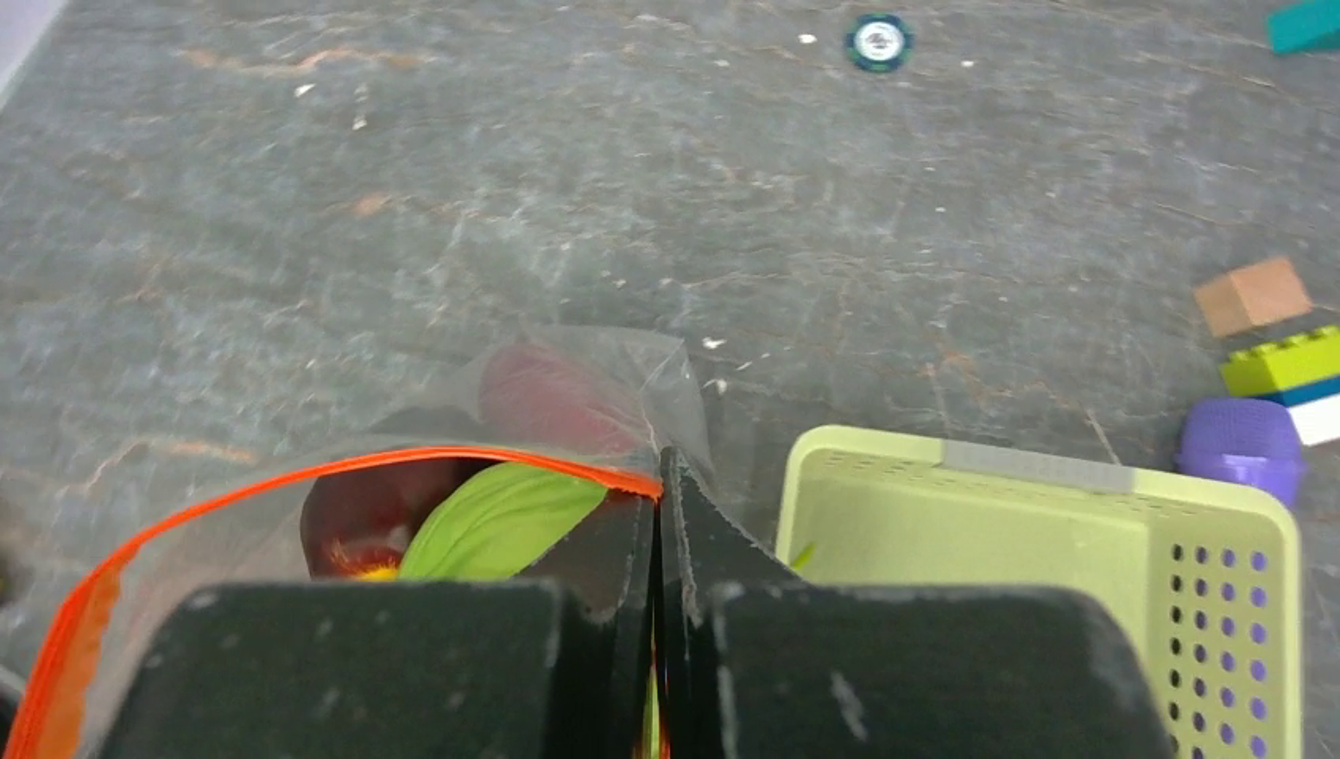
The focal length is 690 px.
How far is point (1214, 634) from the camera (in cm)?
31.4
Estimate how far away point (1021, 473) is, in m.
0.291
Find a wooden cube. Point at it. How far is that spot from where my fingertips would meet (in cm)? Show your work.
Where the fingertips would meet: pixel (659, 458), depth ≈ 15.0 cm
Wooden cube: pixel (1249, 299), depth ≈ 34.8 cm
Forward = object depth - fingertip depth = 34.8 - 15.0 = 19.8 cm
Right of the fingertips ≈ 30.1 cm
Down from the fingertips ≈ -5.9 cm
Total distance = √(forward² + right² + down²) = √(19.8² + 30.1² + (-5.9)²) = 36.5 cm
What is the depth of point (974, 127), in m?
0.404
